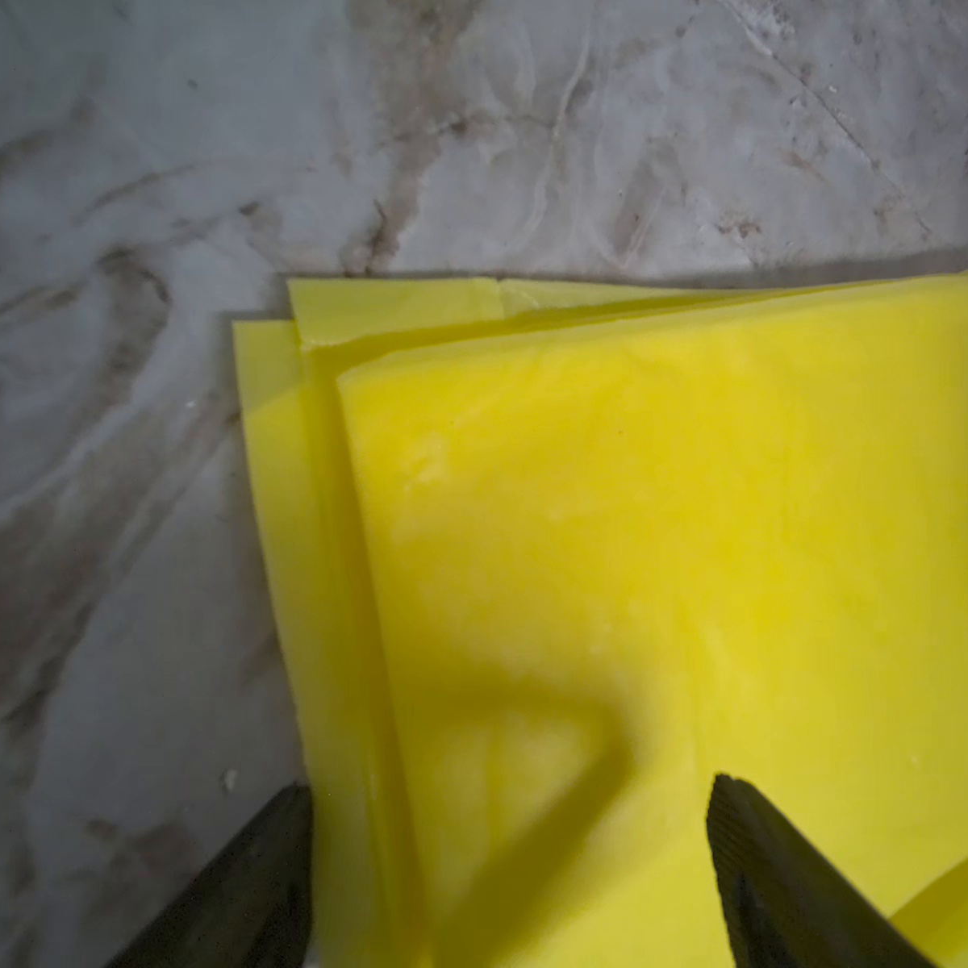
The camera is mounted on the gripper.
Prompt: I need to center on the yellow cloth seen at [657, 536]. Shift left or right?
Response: Easy: right.

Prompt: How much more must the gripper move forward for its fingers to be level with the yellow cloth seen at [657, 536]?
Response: Still 0.035 meters.

